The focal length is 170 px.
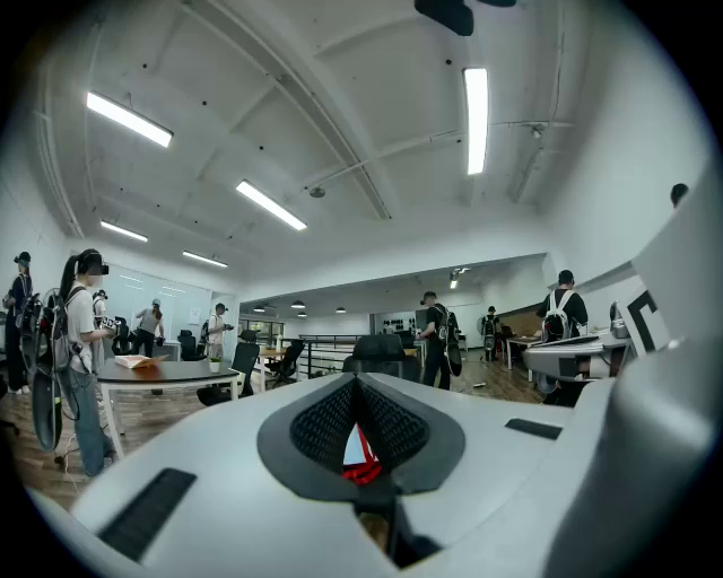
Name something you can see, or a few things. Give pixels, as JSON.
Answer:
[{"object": "bag", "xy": [358, 455]}]

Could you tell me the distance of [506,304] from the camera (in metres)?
4.100

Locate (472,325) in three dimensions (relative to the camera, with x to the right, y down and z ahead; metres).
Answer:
(3.646, 1.147, 4.770)

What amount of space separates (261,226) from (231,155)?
204.0 centimetres

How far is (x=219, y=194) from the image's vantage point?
2574mm

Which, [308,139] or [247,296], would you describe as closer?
[308,139]

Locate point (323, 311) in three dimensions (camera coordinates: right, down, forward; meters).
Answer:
(-1.130, 0.700, 5.493)

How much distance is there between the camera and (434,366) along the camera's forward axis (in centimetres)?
226.9

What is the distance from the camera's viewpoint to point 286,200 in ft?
9.400

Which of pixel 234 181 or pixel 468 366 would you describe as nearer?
pixel 234 181

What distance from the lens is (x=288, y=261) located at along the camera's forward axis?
461.2 centimetres

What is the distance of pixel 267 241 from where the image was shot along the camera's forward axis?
446.5cm

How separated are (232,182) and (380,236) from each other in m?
3.073

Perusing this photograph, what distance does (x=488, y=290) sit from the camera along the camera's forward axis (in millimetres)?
4798

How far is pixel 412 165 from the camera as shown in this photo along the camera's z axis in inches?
87.82

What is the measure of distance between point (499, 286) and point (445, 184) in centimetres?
378.3

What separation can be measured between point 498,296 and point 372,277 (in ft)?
13.855

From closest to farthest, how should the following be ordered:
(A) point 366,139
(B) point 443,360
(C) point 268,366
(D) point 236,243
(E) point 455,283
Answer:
(A) point 366,139
(B) point 443,360
(C) point 268,366
(D) point 236,243
(E) point 455,283
